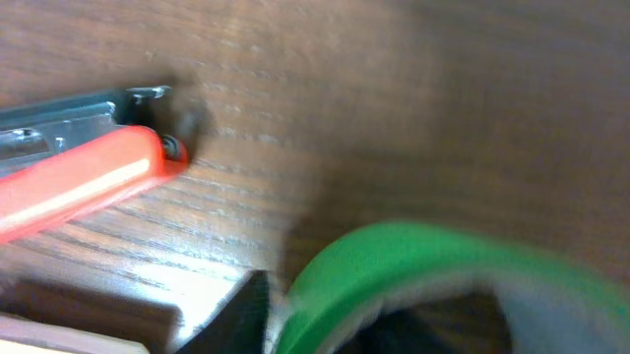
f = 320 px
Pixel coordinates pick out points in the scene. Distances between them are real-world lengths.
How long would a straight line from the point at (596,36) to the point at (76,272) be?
Roughly 20.5 centimeters.

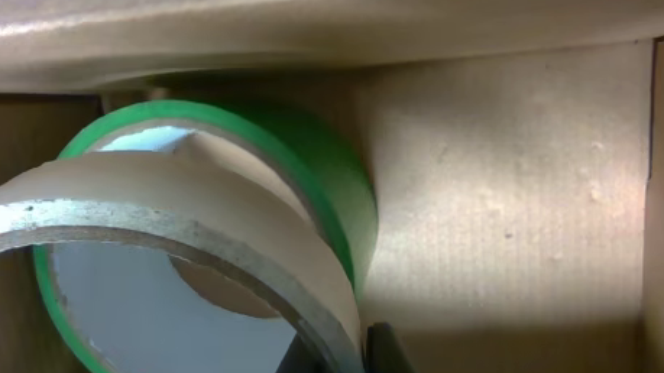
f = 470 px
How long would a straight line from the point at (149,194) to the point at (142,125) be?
Roughly 5.2 centimeters.

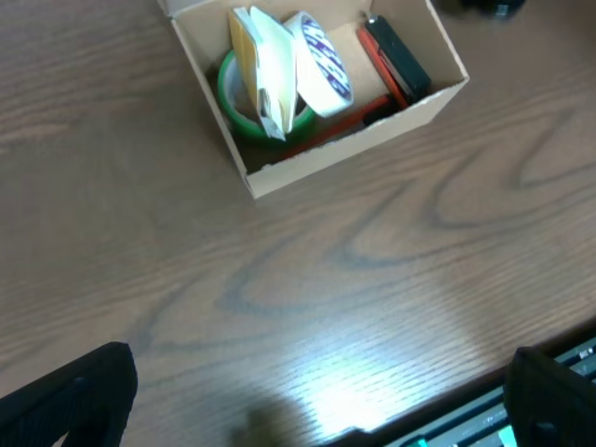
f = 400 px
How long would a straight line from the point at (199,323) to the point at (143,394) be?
Roughly 7.9 centimeters.

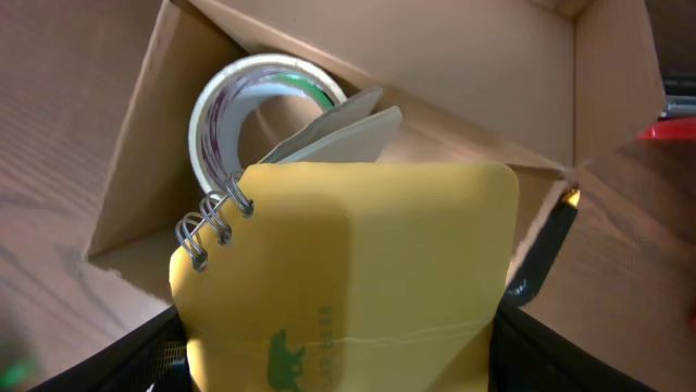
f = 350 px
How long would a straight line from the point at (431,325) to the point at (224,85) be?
Roughly 15.3 centimeters.

